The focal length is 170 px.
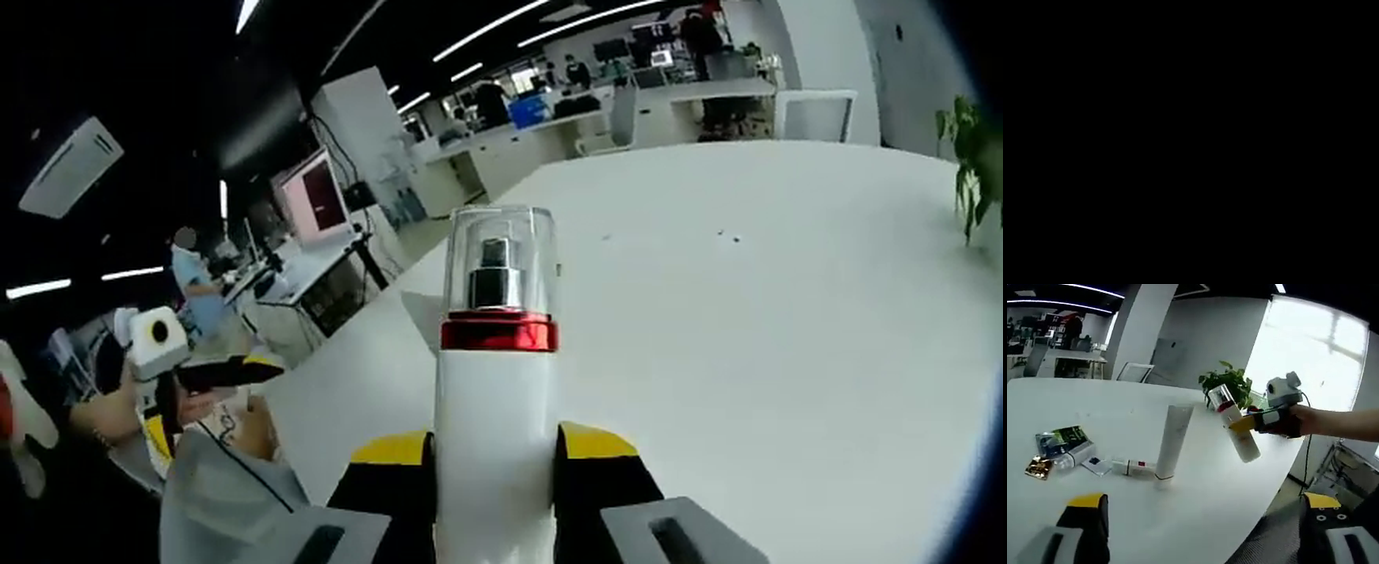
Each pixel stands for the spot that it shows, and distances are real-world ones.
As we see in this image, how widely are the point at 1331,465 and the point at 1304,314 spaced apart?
89.85 inches

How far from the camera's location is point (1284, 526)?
256 millimetres

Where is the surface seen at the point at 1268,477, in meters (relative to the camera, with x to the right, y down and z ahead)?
(0.251, 0.185, 0.505)

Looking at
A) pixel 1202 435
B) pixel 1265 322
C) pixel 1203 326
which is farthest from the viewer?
pixel 1203 326

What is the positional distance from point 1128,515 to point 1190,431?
47.2 cm

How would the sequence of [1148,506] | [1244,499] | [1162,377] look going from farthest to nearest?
1. [1162,377]
2. [1244,499]
3. [1148,506]

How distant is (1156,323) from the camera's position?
8.669ft

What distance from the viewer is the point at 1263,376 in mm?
2346

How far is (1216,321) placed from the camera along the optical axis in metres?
2.76

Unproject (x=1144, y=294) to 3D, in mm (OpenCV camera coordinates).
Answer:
(-885, -2205, 2132)

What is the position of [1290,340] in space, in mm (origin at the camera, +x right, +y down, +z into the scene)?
(1458, -1271, 1998)

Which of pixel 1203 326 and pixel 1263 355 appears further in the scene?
pixel 1203 326

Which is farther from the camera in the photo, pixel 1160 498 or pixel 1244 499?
pixel 1244 499

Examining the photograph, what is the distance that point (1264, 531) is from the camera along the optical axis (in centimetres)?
29.4

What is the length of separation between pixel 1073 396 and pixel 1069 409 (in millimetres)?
156

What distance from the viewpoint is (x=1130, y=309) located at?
7.120ft

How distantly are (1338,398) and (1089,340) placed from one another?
182.91 inches

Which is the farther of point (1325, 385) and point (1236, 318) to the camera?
point (1236, 318)

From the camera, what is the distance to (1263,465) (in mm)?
578

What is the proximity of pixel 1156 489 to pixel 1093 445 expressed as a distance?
18.8cm

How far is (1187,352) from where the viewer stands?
3.22 meters

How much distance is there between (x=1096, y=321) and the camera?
14.195 feet

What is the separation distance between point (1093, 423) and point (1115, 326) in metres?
2.92
